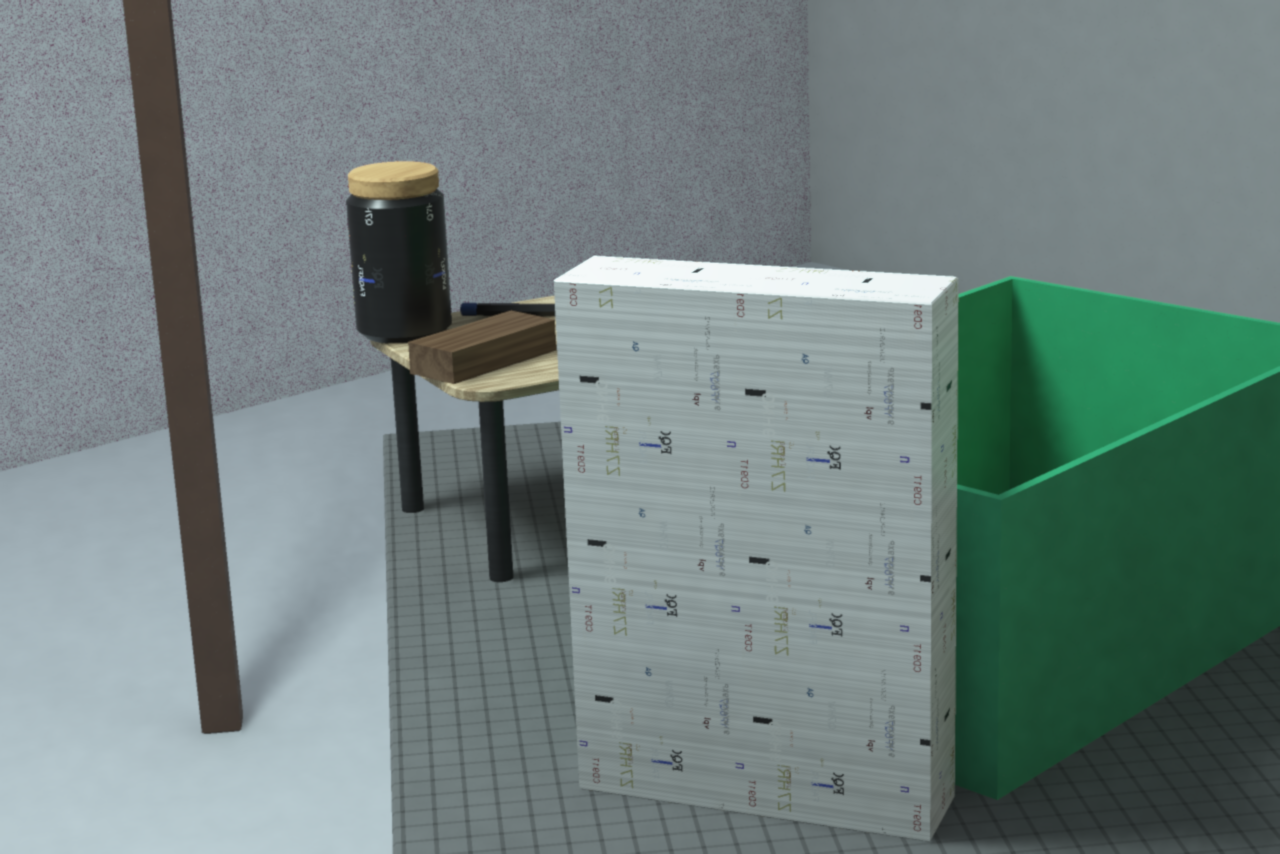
<question>For this image, determine the depth of the point at column 1097, row 687. Use feet. Reply in plain English.</question>
<answer>It's roughly 4.1 ft from the lens.</answer>
<question>For the block at column 482, row 347 and the box at column 763, row 537, which is farther from the camera? Reply in plain English.</question>
<answer>Probably the block.</answer>
<question>Who is nearer to the camera, the jar at column 398, row 251 or the point at column 799, row 364? Reply in plain English.</question>
<answer>Looks like the point at column 799, row 364.</answer>
<question>Is it the point at column 1060, row 398 or the point at column 817, row 762 that's closer to the camera? Reply in plain English.</question>
<answer>The point at column 817, row 762, by the look of it.</answer>
